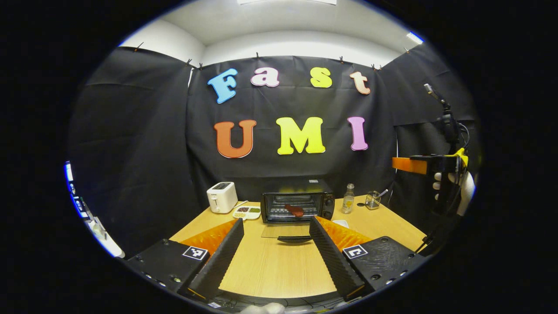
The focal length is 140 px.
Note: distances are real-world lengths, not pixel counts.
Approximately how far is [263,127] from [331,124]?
0.507 meters

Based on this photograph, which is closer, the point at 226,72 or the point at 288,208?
the point at 288,208

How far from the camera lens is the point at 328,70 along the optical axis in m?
0.900

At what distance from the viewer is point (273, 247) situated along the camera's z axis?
44.5 cm

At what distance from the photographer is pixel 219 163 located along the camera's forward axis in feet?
3.151

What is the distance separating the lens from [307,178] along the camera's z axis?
38.09 inches

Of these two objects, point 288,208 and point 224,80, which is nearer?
point 288,208

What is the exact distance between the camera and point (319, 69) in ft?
2.966

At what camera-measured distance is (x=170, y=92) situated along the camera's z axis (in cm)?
65.8

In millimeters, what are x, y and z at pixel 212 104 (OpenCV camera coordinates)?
(-512, -503, 931)

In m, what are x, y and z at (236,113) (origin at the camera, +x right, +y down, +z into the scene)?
(-0.312, -0.398, 0.964)

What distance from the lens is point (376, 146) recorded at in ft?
3.044

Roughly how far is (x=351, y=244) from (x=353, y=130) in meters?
1.056

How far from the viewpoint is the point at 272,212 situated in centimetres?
66.6

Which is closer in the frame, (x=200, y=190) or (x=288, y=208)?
(x=288, y=208)

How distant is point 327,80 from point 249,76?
63.9 centimetres

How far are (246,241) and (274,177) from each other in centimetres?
55.8

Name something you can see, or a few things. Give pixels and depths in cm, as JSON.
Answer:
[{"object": "black electric oven", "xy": [297, 201], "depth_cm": 77.7}]
